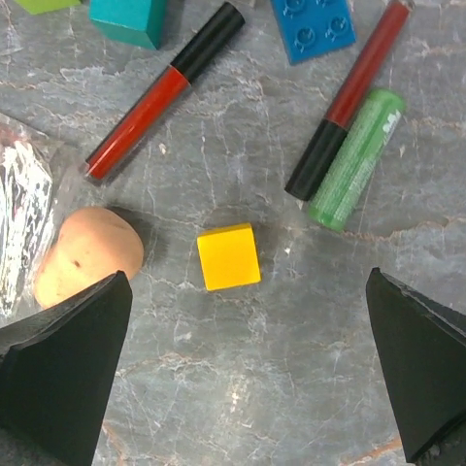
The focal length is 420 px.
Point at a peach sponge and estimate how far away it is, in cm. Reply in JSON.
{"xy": [87, 254], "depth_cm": 17.4}
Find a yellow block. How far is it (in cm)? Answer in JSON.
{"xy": [228, 256], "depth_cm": 18.8}
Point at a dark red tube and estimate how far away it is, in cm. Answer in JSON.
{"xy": [349, 97], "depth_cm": 19.5}
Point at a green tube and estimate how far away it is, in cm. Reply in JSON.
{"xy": [356, 160], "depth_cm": 19.1}
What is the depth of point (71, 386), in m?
0.10
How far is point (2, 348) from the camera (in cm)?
8.1
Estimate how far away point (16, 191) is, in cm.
19.6
